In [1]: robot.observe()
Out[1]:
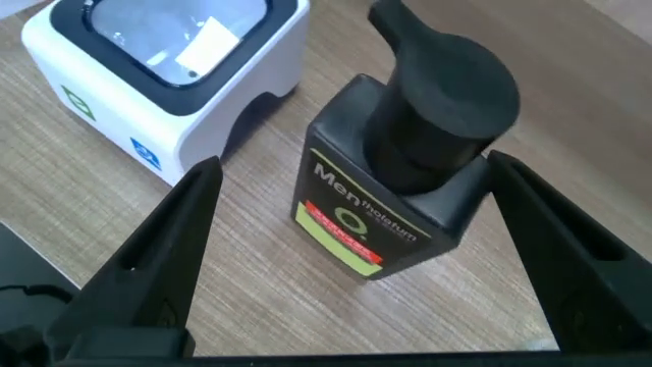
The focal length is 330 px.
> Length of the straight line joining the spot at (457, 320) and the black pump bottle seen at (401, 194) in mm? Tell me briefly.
132 millimeters or so.
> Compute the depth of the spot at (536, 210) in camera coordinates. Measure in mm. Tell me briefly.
The spot at (536, 210) sits about 92 millimeters away.
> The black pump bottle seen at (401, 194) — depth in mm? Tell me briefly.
114 millimeters.
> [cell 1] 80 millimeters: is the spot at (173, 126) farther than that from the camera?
Yep
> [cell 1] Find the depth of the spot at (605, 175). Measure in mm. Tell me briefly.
Maybe 268 millimeters.
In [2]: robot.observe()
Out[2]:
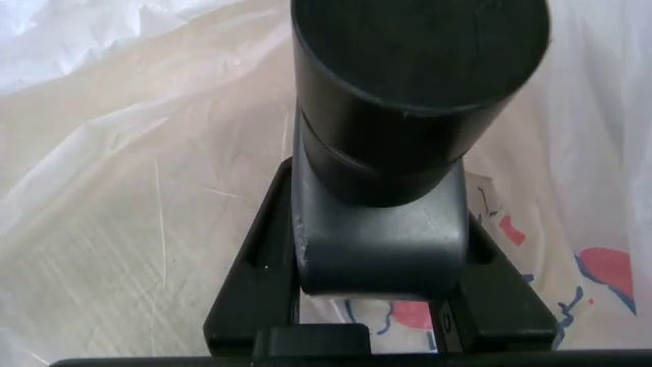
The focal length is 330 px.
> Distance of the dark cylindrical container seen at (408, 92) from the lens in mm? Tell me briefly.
It's roughly 43 millimeters from the lens.
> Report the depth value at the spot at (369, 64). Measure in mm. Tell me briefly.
Maybe 44 millimeters.
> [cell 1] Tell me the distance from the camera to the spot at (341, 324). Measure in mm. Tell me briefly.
188 millimeters or so.
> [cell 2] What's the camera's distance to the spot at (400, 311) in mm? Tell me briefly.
162 millimeters or so.
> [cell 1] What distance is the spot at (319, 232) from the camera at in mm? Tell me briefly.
Around 184 millimeters.
